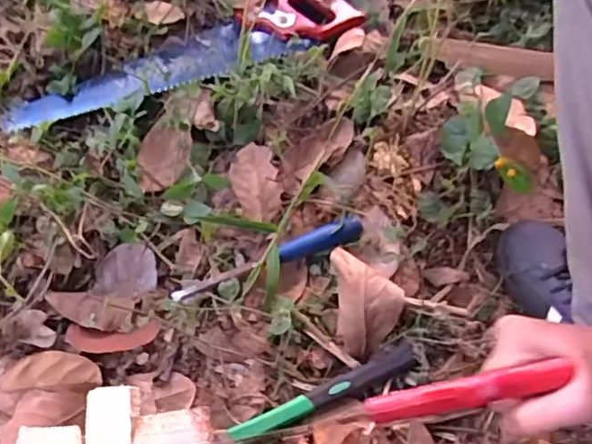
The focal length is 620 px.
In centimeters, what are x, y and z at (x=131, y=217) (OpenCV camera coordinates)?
(-18.9, -0.4, 70.3)

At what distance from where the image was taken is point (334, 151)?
30.29 inches

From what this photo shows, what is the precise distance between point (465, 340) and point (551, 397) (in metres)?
0.270

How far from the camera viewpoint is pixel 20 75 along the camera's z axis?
2.484ft

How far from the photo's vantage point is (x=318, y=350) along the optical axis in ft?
2.217

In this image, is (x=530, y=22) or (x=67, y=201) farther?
(x=530, y=22)

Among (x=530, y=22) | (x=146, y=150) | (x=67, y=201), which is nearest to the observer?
(x=67, y=201)

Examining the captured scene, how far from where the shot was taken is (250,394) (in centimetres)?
65.3

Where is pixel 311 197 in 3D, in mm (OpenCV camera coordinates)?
(17, -27, 739)

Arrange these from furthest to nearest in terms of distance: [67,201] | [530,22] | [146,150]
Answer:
[530,22] → [146,150] → [67,201]

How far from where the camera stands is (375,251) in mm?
714

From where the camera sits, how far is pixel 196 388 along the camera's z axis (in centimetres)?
65.8

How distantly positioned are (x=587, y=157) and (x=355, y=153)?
293mm

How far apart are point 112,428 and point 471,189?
0.466 m

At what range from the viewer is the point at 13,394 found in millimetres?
634

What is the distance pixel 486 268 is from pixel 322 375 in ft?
0.763

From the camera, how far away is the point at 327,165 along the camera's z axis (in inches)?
30.20

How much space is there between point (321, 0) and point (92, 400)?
58.3cm

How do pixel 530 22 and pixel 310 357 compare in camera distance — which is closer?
pixel 310 357

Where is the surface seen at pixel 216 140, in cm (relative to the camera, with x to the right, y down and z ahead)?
(-9.6, -9.7, 75.2)

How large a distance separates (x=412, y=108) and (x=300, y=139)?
0.474 feet

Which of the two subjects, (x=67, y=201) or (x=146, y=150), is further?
(x=146, y=150)

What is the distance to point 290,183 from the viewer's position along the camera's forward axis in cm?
74.1
